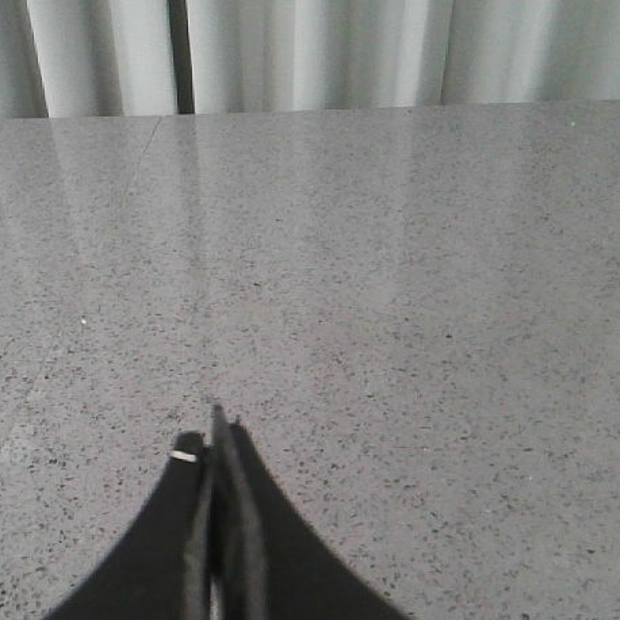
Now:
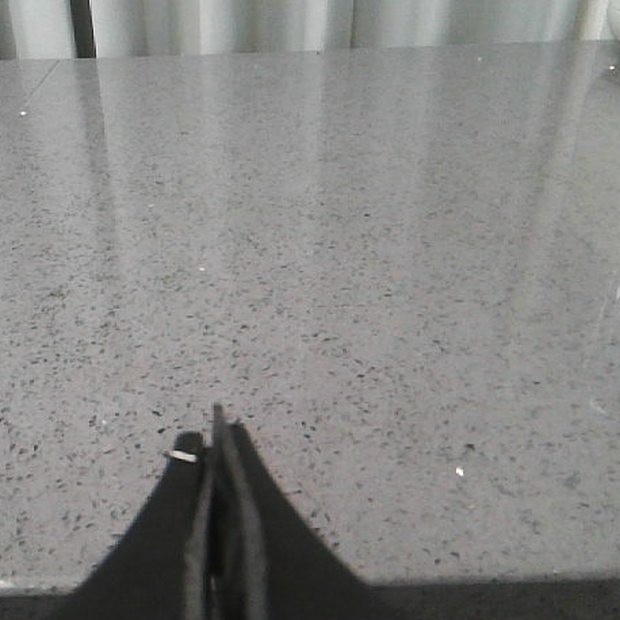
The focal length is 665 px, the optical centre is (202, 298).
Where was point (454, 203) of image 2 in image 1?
[532, 326]
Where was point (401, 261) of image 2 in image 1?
[477, 397]
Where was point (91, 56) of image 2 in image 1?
[190, 111]
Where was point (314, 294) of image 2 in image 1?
[397, 432]
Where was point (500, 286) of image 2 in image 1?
[568, 434]
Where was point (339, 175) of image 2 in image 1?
[423, 282]
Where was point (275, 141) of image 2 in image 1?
[364, 234]
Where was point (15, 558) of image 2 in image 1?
out of view
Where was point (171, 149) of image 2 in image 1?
[267, 241]
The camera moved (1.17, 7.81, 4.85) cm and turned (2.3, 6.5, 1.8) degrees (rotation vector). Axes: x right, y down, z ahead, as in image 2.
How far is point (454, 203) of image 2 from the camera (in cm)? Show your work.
Same point in image 1: (532, 326)
Lens distortion: small
With the camera's turn undone = (532, 326) rotated by (-2.3, -6.5, -1.8) degrees = (444, 342)
Parallax in y = 342 − 203 = 139 px
Pixels from centre = 342 − 298 = 44 px
Depth = (focal length × move down − pixels from centre × move ahead) / parallax = (665 × 7.81 − 44 × 4.85) / 139 = (5193.65 − 213.4) / 139 = 4980.25 / 139 = 35.8 cm
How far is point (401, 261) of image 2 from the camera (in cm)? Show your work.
Same point in image 1: (477, 397)
Lens distortion: small
With the camera's turn undone = (477, 397) rotated by (-2.3, -6.5, -1.8) degrees = (397, 413)
Parallax in y = 413 − 261 = 152 px
Pixels from centre = 413 − 298 = 115 px
Depth = (focal length × move down − pixels from centre × move ahead) / parallax = (665 × 7.81 − 115 × 4.85) / 152 = (5193.65 − 557.75) / 152 = 4635.9 / 152 = 30.5 cm
